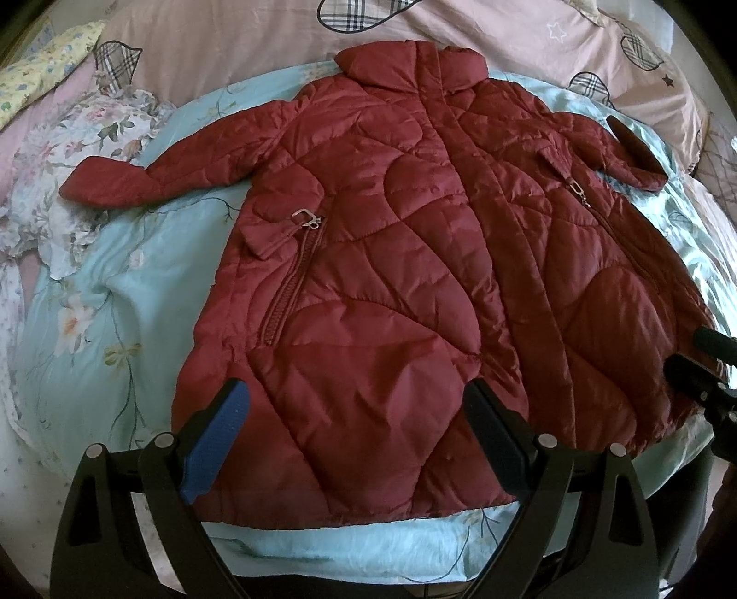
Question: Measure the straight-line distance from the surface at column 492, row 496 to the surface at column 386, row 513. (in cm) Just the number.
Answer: 7.0

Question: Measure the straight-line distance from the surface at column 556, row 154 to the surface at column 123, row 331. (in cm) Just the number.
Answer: 56.6

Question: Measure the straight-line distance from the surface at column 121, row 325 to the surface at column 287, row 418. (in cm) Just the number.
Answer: 25.5

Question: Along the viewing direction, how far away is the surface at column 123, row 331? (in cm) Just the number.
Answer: 24.6

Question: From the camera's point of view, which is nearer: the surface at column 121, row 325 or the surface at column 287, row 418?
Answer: surface at column 287, row 418

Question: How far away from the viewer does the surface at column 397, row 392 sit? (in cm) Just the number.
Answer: 16.0

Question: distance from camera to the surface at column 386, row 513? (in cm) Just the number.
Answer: 13.3

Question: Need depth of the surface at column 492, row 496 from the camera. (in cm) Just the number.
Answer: 13.6

